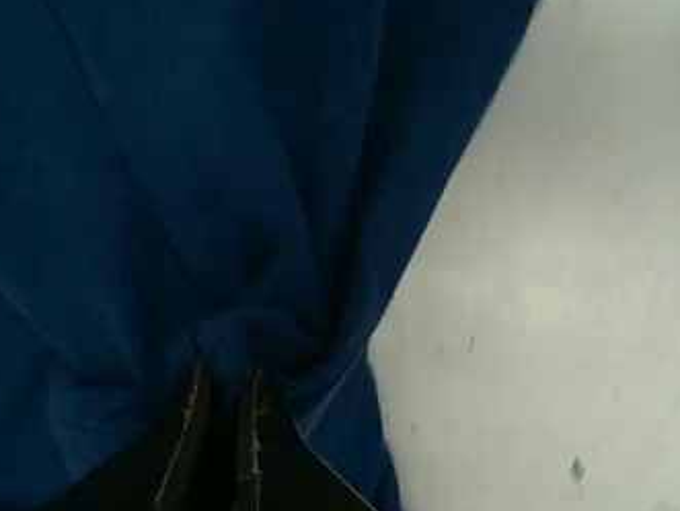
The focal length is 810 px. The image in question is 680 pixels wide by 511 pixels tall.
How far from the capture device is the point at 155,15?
0.231 m

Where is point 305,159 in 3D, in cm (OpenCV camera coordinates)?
(-1.0, -2.7, 22.9)

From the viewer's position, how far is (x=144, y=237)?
9.92 inches

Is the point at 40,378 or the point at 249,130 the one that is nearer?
the point at 249,130

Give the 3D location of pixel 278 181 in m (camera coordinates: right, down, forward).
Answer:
(-0.018, -0.021, 0.228)

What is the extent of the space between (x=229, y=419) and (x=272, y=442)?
0.057 feet

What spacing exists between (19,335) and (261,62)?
141mm

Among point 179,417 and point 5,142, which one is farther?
point 5,142

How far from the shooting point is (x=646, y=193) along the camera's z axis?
0.272m

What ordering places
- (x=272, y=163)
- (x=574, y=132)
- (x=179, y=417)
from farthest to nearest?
(x=574, y=132) → (x=272, y=163) → (x=179, y=417)

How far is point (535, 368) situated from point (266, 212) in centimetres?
12.4

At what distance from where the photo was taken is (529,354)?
0.293m

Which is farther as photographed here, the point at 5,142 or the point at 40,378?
the point at 40,378

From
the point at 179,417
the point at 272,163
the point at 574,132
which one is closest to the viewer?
the point at 179,417

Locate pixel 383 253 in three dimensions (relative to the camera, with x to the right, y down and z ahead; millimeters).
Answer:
(12, 0, 230)

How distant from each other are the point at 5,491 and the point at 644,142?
266mm

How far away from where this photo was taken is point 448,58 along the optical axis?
0.233 meters

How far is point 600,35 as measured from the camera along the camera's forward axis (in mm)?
258

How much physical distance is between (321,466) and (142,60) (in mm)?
170

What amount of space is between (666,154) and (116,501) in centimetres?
23.2

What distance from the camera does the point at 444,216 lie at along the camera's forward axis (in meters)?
0.280

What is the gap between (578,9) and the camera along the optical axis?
0.841 ft

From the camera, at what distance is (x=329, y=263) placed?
0.757 ft
